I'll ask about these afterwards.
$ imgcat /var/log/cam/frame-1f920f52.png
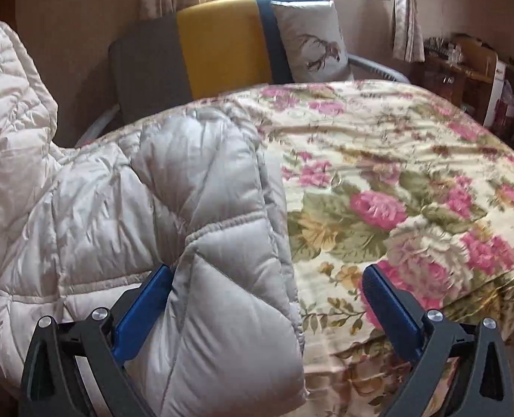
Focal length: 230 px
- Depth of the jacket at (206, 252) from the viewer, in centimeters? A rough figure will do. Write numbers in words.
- Ten centimetres
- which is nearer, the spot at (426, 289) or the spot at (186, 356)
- The spot at (186, 356)
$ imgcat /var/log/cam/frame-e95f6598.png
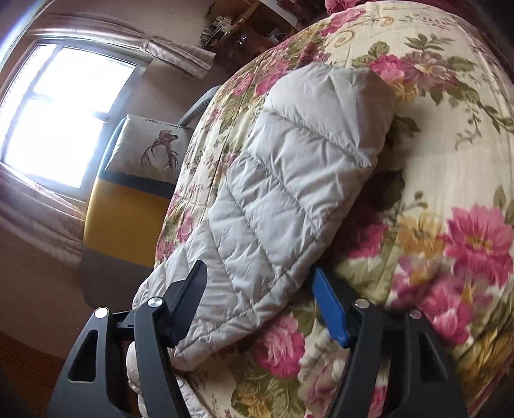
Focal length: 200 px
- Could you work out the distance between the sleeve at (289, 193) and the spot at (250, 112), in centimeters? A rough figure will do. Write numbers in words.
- Eighteen centimetres
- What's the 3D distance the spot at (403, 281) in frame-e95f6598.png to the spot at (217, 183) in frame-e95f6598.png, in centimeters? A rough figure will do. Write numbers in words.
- Twenty-five centimetres
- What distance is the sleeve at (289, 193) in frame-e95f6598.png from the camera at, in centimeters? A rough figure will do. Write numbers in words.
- Twelve centimetres
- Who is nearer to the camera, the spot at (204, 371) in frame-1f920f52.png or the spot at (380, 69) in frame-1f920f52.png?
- The spot at (204, 371) in frame-1f920f52.png
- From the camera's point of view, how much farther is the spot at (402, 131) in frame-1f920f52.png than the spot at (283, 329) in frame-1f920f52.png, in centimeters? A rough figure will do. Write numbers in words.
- Twenty-one centimetres
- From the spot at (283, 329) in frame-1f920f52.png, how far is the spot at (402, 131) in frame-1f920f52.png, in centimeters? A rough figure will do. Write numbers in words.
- Thirty-four centimetres
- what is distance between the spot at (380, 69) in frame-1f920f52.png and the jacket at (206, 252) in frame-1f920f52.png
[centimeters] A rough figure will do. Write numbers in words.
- Ninety-eight centimetres
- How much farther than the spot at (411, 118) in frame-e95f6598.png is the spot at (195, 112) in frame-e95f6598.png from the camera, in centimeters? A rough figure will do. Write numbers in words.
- Sixty-eight centimetres
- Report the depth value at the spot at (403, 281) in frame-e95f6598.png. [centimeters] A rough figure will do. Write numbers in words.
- Eight centimetres
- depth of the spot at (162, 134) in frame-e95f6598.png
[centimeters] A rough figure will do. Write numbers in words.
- Eighty-one centimetres
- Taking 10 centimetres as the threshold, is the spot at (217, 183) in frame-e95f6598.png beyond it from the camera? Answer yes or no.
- Yes
